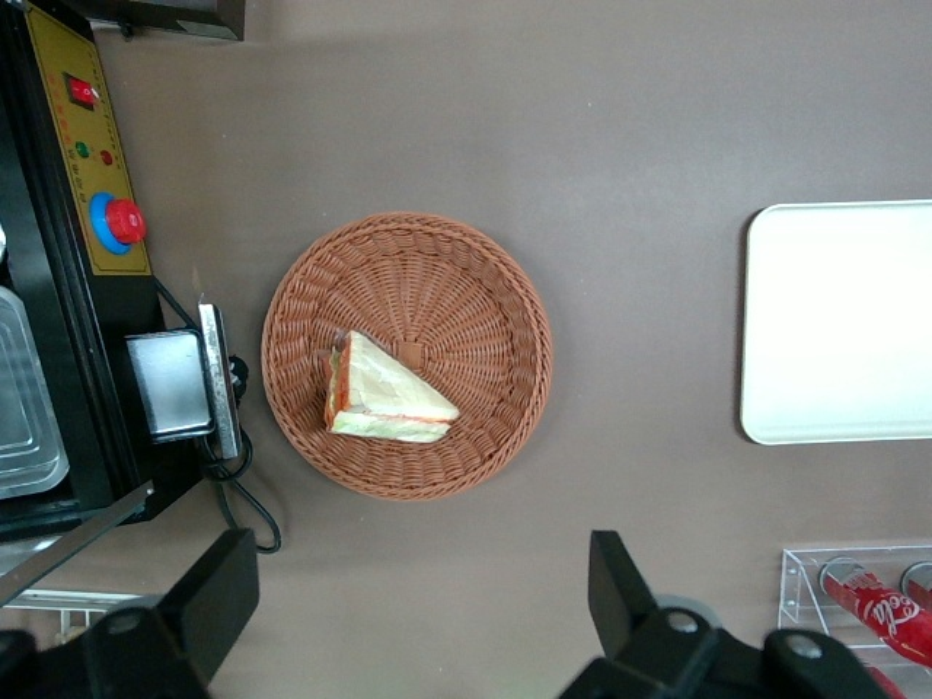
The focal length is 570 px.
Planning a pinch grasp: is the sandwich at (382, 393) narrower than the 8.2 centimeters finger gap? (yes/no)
No.
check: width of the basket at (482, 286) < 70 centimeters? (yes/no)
Yes.
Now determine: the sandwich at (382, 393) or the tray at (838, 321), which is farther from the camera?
The tray.
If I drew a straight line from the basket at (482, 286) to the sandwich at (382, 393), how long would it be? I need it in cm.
15.8 centimeters.
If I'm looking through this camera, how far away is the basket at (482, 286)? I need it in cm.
59.3 centimeters.
